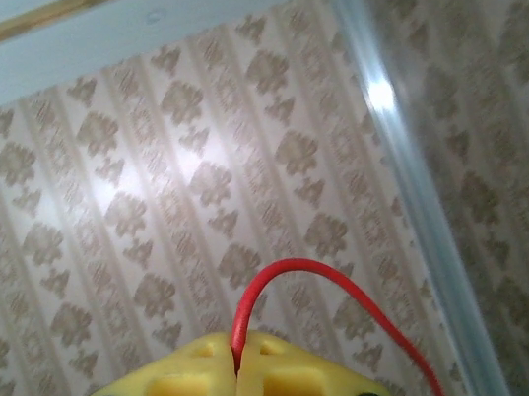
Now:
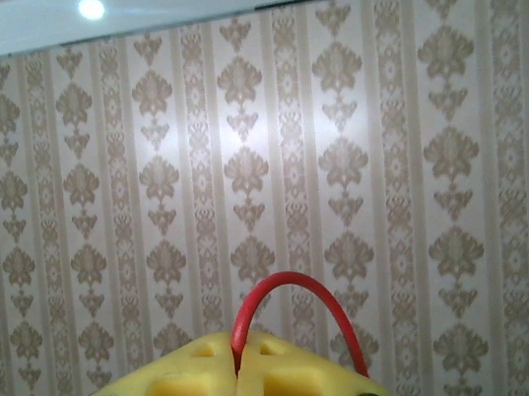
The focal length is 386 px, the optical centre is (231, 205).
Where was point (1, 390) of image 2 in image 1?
out of view
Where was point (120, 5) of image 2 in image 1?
out of view
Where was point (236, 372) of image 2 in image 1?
on the gripper
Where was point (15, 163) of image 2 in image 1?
out of view
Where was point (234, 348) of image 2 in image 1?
on the gripper
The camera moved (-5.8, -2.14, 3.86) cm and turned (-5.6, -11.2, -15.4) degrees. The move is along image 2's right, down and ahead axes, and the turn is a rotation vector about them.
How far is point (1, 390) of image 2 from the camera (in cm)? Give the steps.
Same point in image 1: out of view, so can't triangulate
Depth: about 70.4 cm
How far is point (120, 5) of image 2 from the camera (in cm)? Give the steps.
Same point in image 1: out of view, so can't triangulate
Depth: about 252.2 cm
